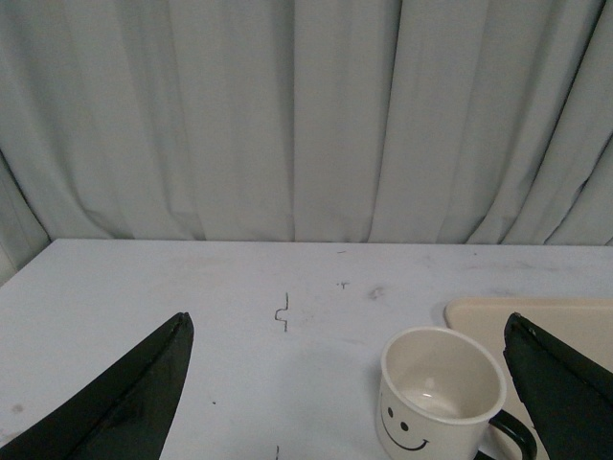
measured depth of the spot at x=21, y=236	561 millimetres
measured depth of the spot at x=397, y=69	444 millimetres
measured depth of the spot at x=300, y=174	529 millimetres
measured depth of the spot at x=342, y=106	471 millimetres
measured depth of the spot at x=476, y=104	482 millimetres
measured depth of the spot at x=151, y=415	80 millimetres
